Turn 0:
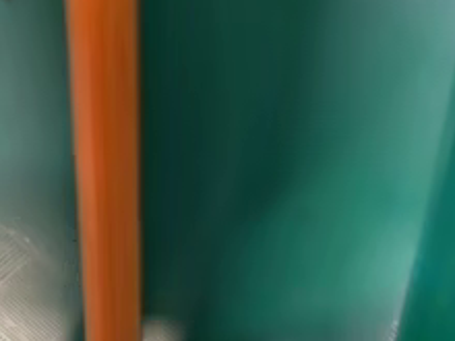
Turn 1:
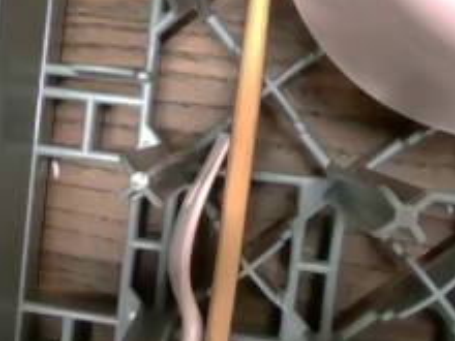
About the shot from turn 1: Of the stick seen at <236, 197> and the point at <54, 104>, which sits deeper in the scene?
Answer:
Of the stick seen at <236, 197> and the point at <54, 104>, the one with the larger depth is the point at <54, 104>.
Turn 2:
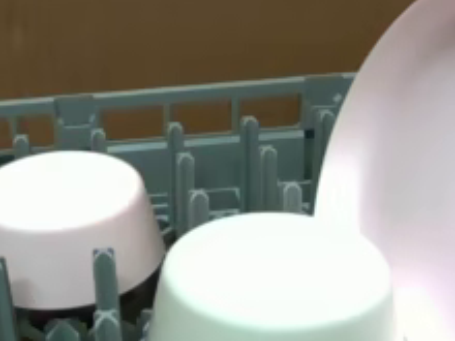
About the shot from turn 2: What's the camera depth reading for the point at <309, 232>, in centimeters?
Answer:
The point at <309, 232> appears at a camera distance of 32.4 cm.
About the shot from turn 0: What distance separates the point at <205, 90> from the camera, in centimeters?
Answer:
Looking through the camera, the point at <205, 90> is about 7.6 cm away.
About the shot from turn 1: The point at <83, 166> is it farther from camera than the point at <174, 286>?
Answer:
Yes
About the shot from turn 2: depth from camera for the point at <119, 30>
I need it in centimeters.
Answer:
As far as I can tell, the point at <119, 30> is 57.4 cm from the camera.
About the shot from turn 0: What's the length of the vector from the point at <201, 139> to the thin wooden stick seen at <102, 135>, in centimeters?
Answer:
Measured in 3D, the distance from the point at <201, 139> to the thin wooden stick seen at <102, 135> is 1.2 cm.
